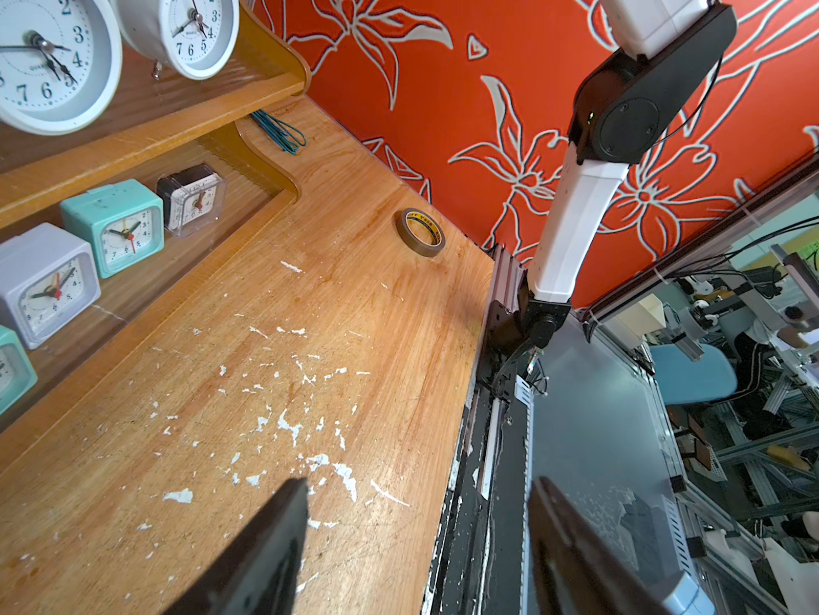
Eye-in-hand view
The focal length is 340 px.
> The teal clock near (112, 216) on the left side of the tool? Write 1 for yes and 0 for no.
1
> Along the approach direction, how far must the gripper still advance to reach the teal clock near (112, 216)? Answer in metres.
0.205 m
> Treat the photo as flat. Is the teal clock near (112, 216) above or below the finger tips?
above
